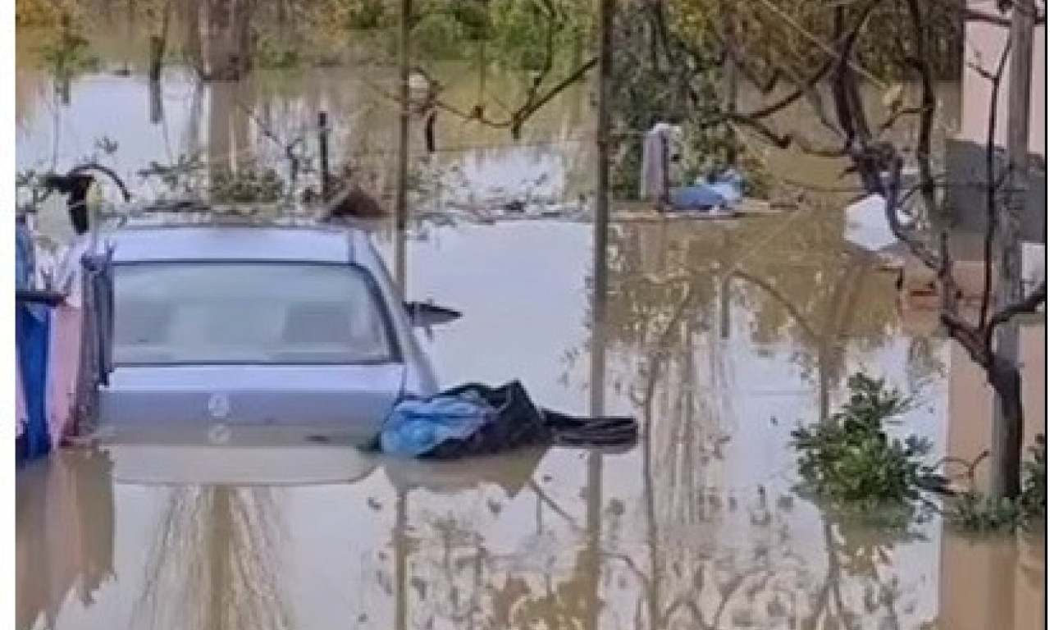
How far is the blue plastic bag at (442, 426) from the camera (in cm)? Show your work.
Opposite edges: (381, 429), (493, 417)
Real size ≈ 37.1 cm
Size in the image = √((493 - 381)² + (429 - 417)²) = 113 px
Focal length ≈ 4140 px
Distance = focal length × real size / size in the image = 4140 × 37.1 / 113 = 1359.2 cm
